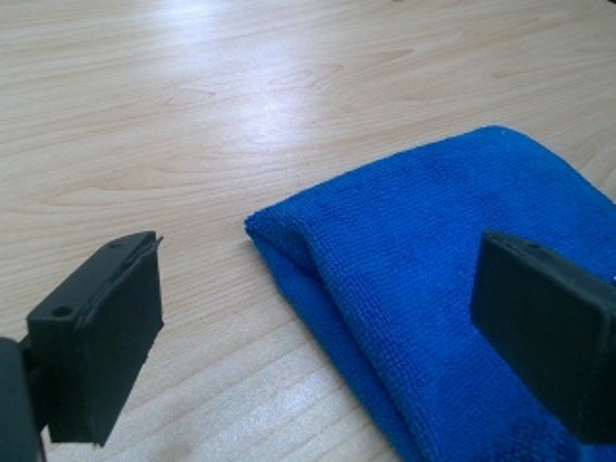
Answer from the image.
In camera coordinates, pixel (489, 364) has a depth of 14.2 cm.
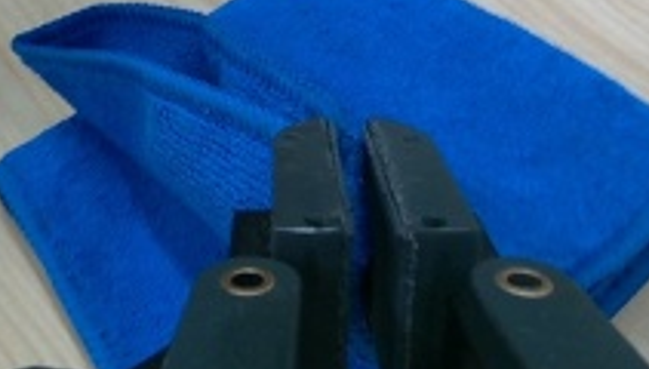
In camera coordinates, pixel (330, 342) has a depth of 7.8 cm.
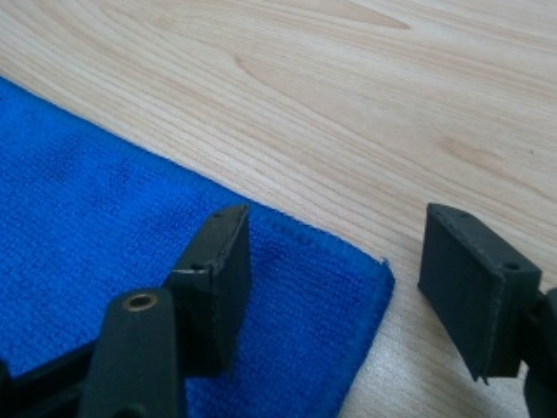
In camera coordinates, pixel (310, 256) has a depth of 9.4 cm.
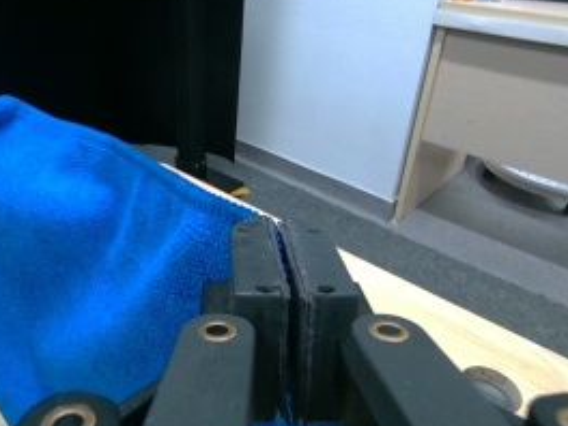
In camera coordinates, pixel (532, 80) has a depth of 133.4 cm.
